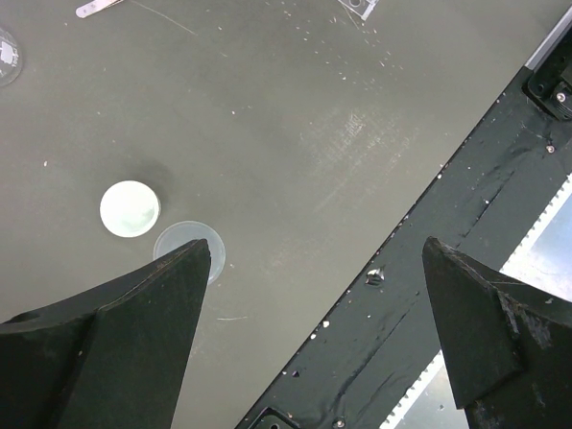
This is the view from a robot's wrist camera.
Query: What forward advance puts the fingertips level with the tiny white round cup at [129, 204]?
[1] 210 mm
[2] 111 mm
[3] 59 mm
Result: 2
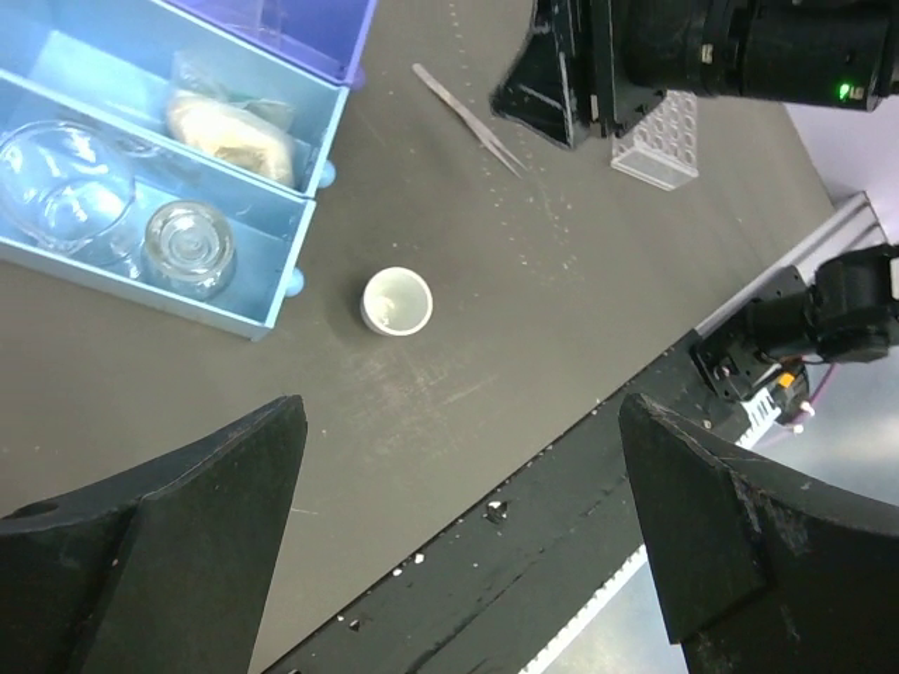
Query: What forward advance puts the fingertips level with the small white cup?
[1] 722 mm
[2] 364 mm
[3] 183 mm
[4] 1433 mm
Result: 3
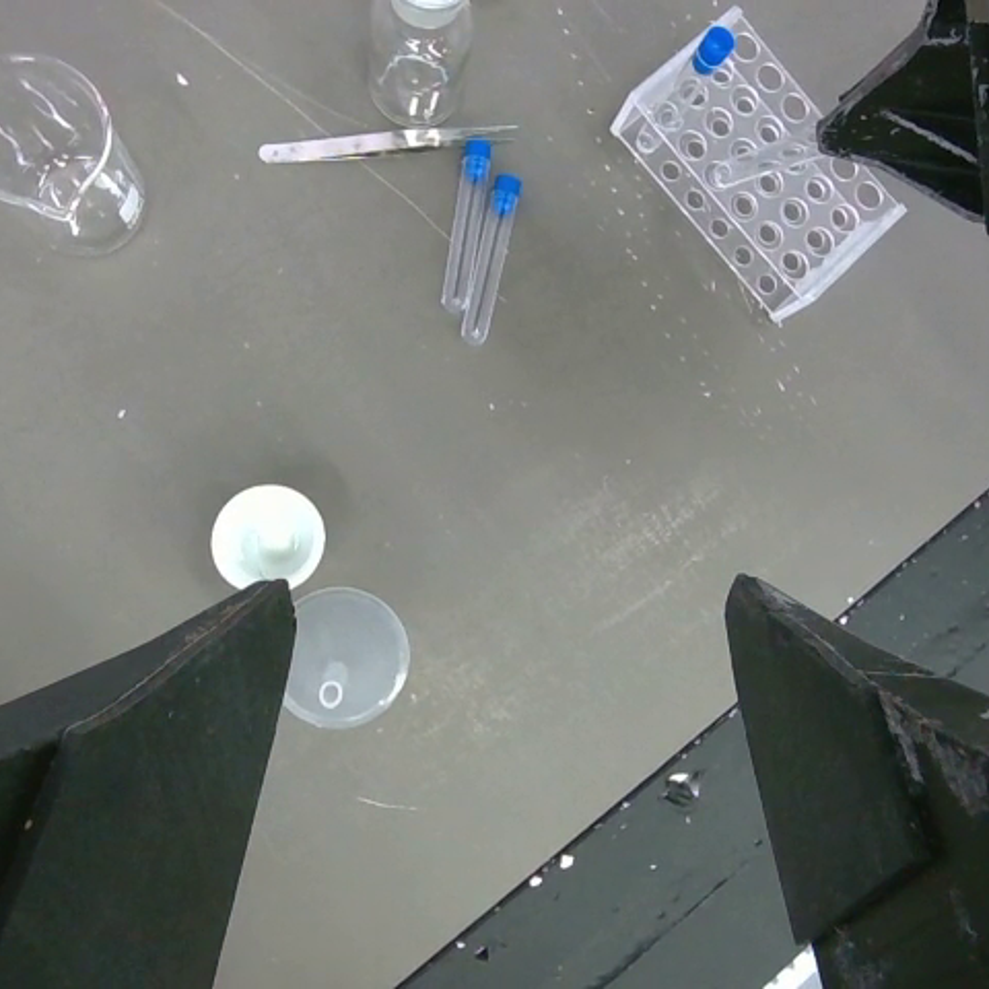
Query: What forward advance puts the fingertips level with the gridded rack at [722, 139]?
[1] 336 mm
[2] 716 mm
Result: 1
